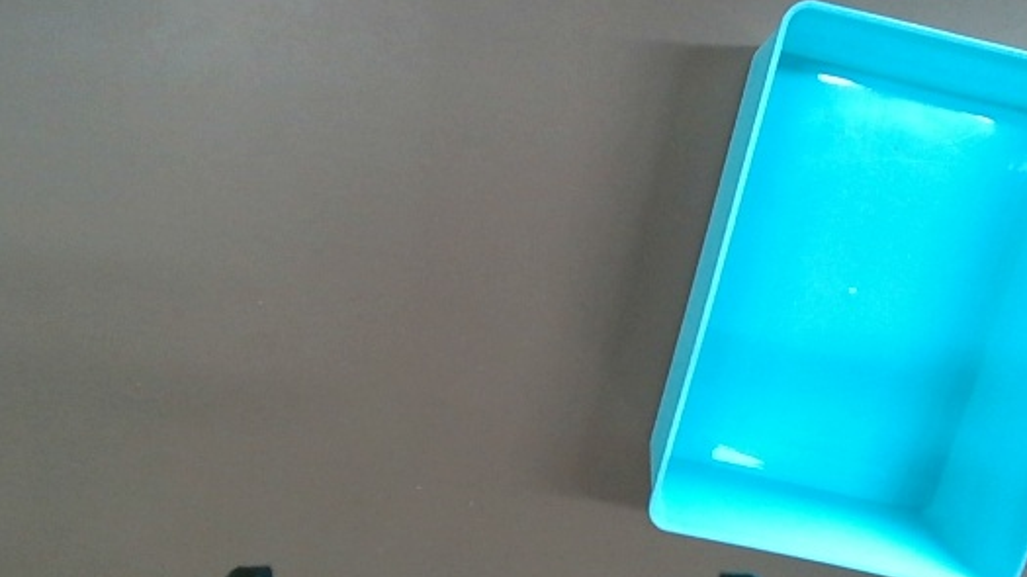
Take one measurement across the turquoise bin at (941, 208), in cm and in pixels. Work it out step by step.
Real size ≈ 32.0 cm
Opposite edges: (845, 565), (984, 43)
Apparent size = √((984 - 845)² + (565 - 43)²) = 540 px
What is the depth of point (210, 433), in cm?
57.2
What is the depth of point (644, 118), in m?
0.516
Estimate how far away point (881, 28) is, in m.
0.414
